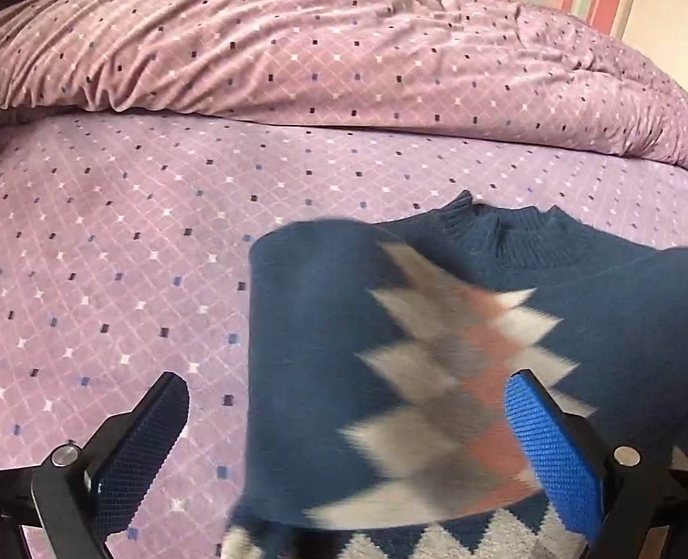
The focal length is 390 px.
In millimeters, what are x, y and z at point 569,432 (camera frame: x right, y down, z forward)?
(54, 37, 78)

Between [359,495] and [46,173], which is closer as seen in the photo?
[359,495]

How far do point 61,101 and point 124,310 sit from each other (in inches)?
14.93

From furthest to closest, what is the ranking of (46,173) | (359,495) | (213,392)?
1. (46,173)
2. (213,392)
3. (359,495)

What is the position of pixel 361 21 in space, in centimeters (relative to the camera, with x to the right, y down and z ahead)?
(2.4, -34.3, 43.7)

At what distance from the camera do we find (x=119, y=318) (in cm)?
26.4

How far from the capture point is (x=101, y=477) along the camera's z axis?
0.200 feet

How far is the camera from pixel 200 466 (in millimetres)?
205

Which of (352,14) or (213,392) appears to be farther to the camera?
(352,14)

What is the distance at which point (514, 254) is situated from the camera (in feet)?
1.074

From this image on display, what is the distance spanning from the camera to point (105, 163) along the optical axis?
1.247ft

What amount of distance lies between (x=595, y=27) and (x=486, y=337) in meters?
1.681

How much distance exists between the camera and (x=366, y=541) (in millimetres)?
176

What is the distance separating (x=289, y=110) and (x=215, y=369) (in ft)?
1.118

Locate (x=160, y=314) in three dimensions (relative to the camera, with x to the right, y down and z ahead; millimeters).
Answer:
(-139, 28, 271)

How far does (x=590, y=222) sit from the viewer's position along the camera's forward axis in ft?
1.311

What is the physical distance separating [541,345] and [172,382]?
0.790 feet

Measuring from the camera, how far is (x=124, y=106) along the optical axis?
0.427 meters

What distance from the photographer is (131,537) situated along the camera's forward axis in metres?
0.164

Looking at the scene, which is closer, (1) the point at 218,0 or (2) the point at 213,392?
(2) the point at 213,392

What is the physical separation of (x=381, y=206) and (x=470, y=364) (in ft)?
0.633

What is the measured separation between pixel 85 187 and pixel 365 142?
0.335 meters

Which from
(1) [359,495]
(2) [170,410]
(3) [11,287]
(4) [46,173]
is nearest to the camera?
(2) [170,410]
